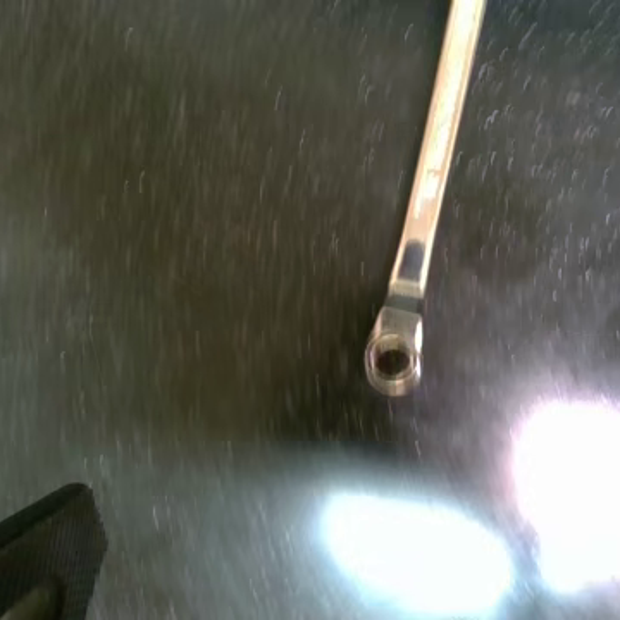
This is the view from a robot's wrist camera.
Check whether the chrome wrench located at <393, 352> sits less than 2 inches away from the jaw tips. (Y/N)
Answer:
N
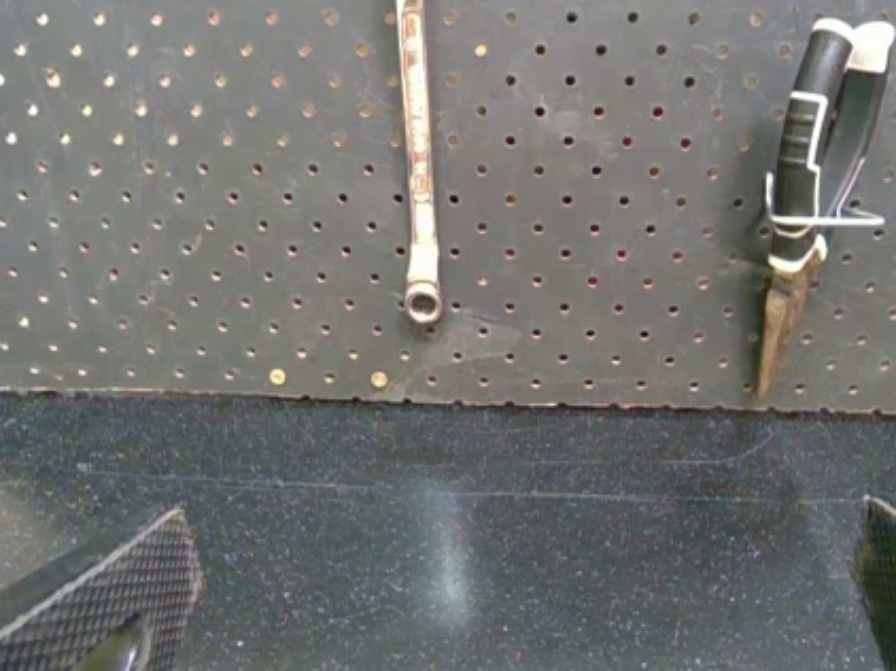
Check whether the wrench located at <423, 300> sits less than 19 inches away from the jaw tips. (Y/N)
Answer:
Y
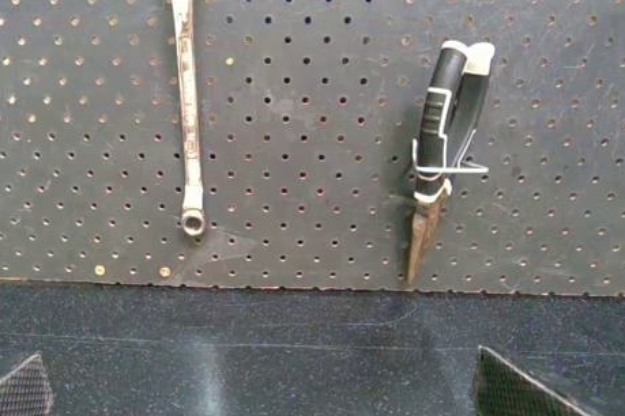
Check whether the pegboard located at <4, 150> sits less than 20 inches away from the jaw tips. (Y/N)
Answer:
Y
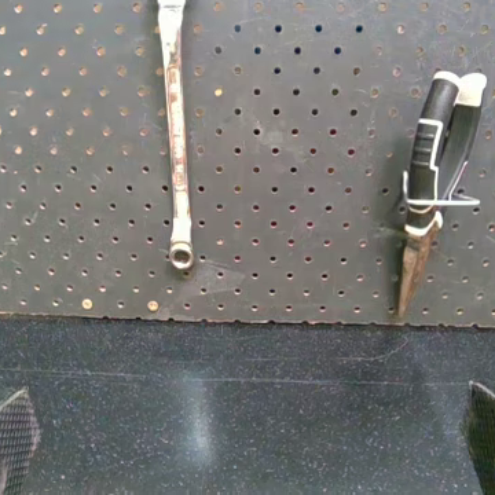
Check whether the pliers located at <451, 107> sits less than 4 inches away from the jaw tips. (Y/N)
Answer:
N
